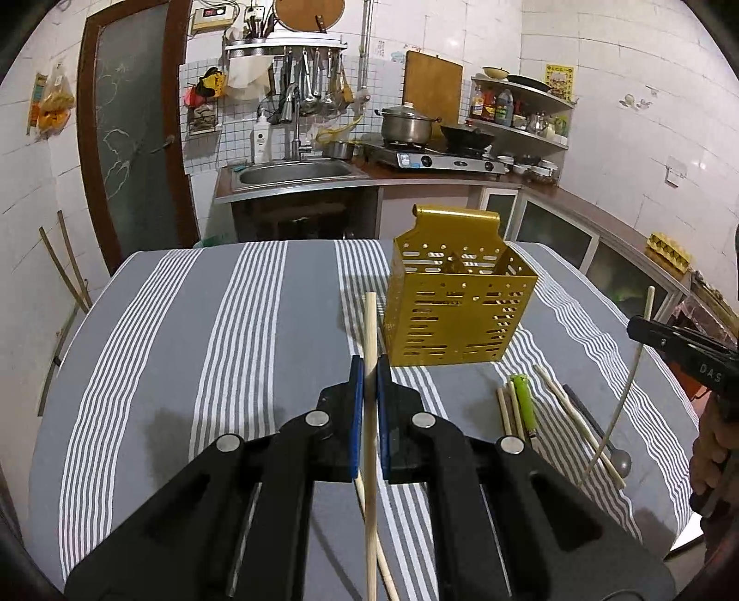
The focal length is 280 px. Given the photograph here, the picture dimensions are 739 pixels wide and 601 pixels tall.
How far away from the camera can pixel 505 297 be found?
0.907ft

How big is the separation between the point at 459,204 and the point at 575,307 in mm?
1028

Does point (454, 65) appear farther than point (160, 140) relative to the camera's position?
Yes

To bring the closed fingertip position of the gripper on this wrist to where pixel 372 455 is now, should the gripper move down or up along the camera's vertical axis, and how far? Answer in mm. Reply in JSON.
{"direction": "down", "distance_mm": 32}

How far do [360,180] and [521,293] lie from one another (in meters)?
0.846

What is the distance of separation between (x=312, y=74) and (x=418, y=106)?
669mm

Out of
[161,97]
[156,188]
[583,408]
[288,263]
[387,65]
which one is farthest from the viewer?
[387,65]

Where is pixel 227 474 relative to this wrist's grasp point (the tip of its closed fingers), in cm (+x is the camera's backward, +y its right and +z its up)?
(7.6, -3.5, -1.0)

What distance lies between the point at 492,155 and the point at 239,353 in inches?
83.34

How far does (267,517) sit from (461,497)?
0.141ft

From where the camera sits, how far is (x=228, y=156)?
1.182m

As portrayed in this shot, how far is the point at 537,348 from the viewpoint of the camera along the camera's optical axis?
356 mm

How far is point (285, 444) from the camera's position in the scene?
0.226 feet

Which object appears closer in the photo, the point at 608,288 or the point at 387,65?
the point at 608,288

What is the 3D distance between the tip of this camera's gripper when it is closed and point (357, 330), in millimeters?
238

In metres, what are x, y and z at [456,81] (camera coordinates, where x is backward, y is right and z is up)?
(-1.384, 0.558, 1.358)

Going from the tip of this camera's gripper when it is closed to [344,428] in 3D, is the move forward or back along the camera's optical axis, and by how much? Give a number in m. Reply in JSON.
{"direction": "back", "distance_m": 0.051}

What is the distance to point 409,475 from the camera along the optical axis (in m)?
0.066

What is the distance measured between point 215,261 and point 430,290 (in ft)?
1.296

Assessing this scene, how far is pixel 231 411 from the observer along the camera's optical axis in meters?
0.252

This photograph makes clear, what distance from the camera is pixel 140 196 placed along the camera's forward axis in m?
1.069

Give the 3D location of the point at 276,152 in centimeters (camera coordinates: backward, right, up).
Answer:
(-127.0, -46.5, 71.7)

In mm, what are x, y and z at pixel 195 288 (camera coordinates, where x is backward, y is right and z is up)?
(-399, -277, 9)

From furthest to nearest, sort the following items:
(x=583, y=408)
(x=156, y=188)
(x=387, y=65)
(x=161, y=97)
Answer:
1. (x=387, y=65)
2. (x=156, y=188)
3. (x=161, y=97)
4. (x=583, y=408)

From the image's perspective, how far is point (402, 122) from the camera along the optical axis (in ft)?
3.653

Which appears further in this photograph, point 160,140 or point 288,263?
point 160,140

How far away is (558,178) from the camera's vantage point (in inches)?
62.20
